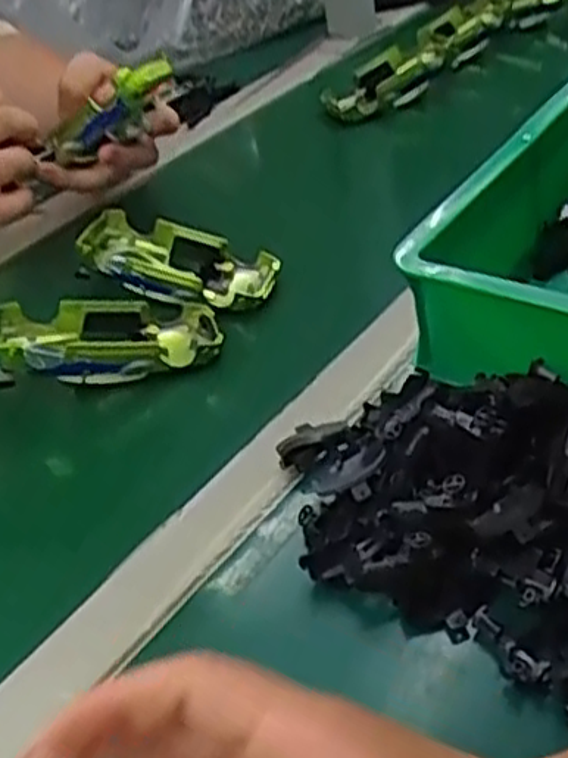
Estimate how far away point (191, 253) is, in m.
0.616
